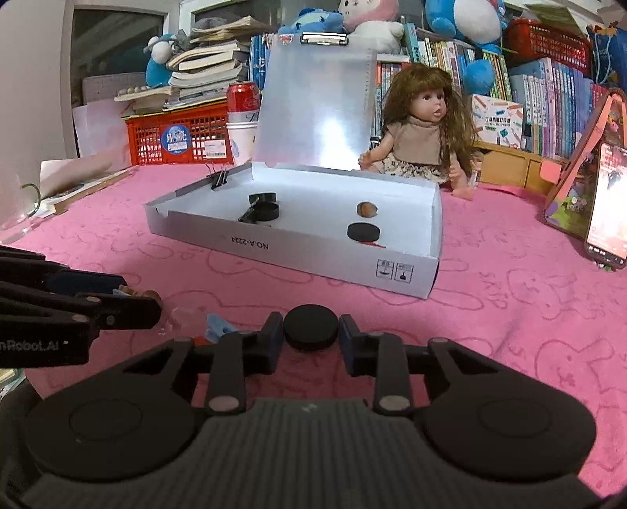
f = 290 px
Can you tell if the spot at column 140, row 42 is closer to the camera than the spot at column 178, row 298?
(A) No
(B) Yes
A
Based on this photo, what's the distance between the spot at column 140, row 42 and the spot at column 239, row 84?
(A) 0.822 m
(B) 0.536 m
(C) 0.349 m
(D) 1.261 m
B
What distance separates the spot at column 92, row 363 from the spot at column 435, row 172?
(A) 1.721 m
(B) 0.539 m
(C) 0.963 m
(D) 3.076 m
B
